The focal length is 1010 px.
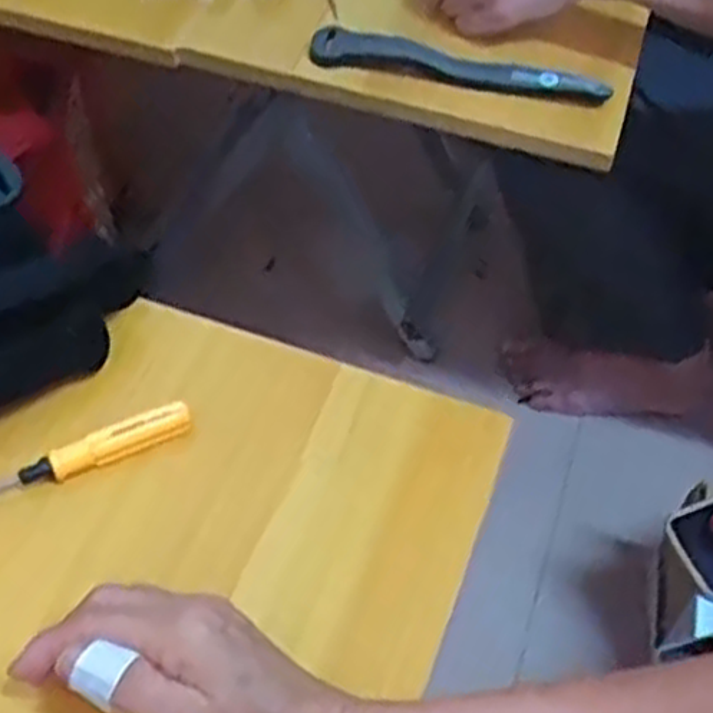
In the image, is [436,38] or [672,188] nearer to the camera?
[436,38]

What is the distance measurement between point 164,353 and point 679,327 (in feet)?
2.658

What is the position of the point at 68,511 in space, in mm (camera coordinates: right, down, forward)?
(-135, 73, 475)

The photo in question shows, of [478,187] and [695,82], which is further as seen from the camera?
[478,187]

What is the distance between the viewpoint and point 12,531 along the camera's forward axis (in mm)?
466

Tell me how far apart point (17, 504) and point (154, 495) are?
62mm

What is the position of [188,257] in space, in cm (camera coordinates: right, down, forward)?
(-21.0, -12.4, 127.6)

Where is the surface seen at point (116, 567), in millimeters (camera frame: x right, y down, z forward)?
(-112, 98, 471)

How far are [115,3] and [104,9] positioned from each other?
12 millimetres

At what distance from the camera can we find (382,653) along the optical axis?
49.7 centimetres

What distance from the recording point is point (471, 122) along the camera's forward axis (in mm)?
661

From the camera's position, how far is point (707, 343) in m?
1.178

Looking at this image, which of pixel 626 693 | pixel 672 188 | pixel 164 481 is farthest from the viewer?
pixel 672 188

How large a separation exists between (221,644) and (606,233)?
2.762ft

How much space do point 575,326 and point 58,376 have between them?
87.9 cm

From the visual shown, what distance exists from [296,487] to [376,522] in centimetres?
4.4

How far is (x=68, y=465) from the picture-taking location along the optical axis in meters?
0.475

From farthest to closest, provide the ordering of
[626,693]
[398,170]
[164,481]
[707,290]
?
1. [398,170]
2. [707,290]
3. [164,481]
4. [626,693]

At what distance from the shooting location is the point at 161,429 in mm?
486

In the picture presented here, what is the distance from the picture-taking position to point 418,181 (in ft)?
4.060

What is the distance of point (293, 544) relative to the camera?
1.629 ft

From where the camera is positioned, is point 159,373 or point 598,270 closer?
point 159,373

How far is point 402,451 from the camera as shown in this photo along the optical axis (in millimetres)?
504
